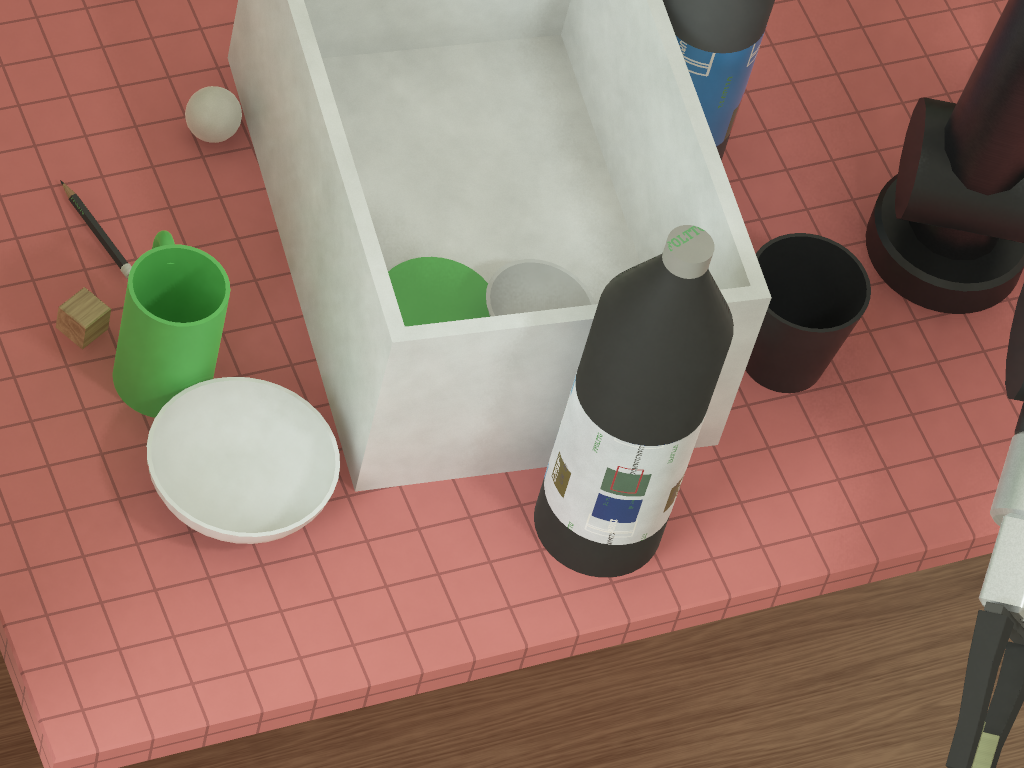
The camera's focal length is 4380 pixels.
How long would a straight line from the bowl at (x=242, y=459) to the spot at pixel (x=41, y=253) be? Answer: Roughly 0.21m.
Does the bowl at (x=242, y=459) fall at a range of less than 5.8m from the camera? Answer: Yes
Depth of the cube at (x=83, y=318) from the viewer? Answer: Roughly 2.95m from the viewpoint.
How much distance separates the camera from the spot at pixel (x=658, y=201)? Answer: The depth is 3.04m.
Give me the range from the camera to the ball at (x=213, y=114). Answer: It's roughly 3.06m from the lens.
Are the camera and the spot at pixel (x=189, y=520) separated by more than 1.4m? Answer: Yes
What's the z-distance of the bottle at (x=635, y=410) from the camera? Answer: 2.78m, roughly.
